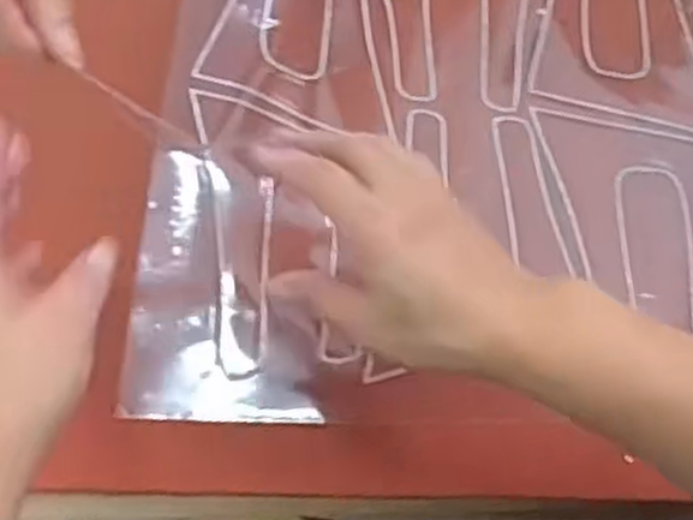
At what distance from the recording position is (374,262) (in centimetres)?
36.3

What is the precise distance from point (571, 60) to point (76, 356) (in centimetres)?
33.1

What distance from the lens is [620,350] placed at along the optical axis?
34.8cm

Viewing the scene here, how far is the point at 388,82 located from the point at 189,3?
0.421 ft

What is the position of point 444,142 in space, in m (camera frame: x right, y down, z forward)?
(0.058, -0.068, 0.523)

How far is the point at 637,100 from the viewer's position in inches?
20.62

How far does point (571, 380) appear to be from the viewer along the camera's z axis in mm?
352

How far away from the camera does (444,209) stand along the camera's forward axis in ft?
1.244

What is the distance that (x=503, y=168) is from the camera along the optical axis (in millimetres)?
512

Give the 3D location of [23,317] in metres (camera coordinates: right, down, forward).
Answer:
(-0.115, 0.021, 0.358)

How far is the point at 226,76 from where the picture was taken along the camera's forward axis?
548 mm

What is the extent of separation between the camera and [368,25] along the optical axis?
56.2 centimetres

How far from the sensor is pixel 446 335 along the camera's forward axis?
1.184 feet

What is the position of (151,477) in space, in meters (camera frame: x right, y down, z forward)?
(-0.092, 0.105, 0.468)
